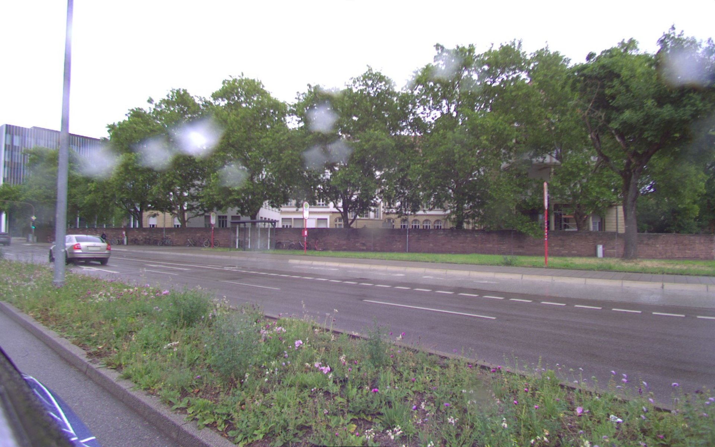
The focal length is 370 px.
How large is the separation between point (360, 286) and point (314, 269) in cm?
661

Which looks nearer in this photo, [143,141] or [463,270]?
[463,270]

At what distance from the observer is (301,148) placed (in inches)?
1290

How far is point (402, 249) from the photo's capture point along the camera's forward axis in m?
36.1

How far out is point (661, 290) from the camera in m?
11.0

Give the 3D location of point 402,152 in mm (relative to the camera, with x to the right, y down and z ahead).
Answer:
(4969, -6730, 36680)

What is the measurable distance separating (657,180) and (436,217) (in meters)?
43.4

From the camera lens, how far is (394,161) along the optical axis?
32.7m

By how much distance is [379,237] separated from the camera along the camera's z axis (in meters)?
36.6

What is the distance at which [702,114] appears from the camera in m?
14.2

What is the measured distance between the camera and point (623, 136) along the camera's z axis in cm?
1918

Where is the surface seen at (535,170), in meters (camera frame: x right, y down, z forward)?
(23.27, -6.35, 47.11)

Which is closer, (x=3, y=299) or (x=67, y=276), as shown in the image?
(x=3, y=299)

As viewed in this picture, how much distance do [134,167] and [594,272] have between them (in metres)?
38.4

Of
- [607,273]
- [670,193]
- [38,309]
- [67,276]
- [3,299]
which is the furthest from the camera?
[670,193]

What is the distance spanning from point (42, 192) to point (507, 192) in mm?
66188

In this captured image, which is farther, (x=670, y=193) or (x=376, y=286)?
(x=670, y=193)

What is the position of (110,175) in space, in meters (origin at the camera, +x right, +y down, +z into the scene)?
(-27.71, -5.18, 42.56)

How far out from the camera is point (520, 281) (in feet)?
44.2

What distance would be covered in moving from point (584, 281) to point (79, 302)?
13808 millimetres

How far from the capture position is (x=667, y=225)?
206 feet

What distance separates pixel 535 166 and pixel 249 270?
38399mm

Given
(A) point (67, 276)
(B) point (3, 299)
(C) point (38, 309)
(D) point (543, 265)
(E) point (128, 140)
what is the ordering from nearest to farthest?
1. (C) point (38, 309)
2. (B) point (3, 299)
3. (A) point (67, 276)
4. (D) point (543, 265)
5. (E) point (128, 140)
